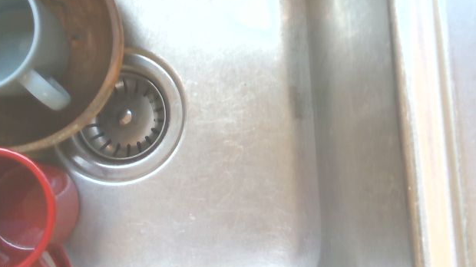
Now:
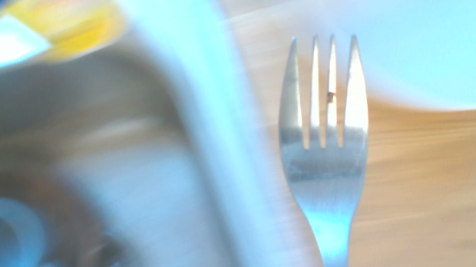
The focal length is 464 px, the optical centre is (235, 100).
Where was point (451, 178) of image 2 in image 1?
out of view
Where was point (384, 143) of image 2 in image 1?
out of view
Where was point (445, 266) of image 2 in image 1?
out of view
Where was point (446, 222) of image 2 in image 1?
out of view
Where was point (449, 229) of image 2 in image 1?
out of view
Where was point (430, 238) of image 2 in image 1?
out of view
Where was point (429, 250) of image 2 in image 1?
out of view
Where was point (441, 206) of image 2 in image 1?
out of view
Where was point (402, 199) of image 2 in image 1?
out of view
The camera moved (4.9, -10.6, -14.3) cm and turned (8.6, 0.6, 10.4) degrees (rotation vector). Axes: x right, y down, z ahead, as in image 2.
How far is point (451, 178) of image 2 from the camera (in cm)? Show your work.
In image 1: out of view, so can't triangulate
Depth by eye ~ 37.3 cm
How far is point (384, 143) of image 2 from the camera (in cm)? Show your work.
In image 1: out of view, so can't triangulate
Depth by eye ~ 37.3 cm
